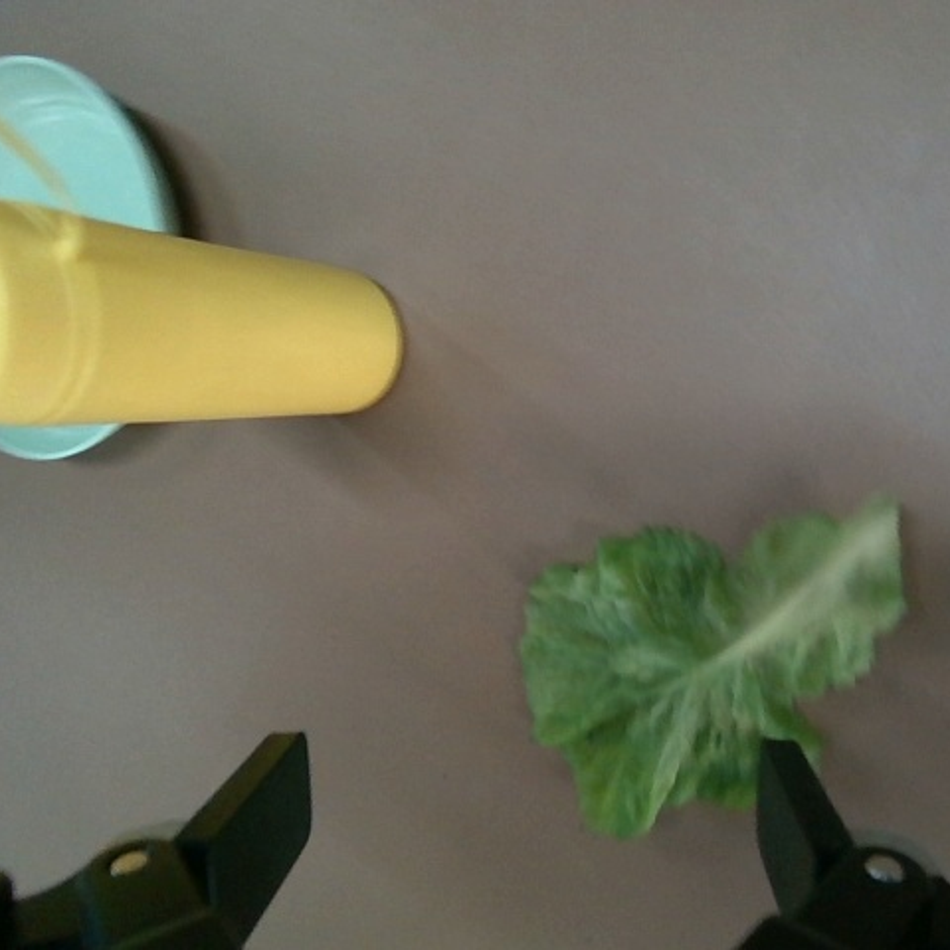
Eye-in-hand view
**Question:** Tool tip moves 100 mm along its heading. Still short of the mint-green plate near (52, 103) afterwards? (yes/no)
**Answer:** Yes

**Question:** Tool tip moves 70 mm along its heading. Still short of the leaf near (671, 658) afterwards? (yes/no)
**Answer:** Yes

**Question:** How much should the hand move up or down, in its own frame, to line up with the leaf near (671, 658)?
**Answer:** Down by 21 mm

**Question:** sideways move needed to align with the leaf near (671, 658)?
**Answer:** Right by 42 mm

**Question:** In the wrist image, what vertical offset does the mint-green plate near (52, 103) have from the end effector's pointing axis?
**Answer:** Up by 221 mm

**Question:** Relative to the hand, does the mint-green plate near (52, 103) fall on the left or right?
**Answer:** Left

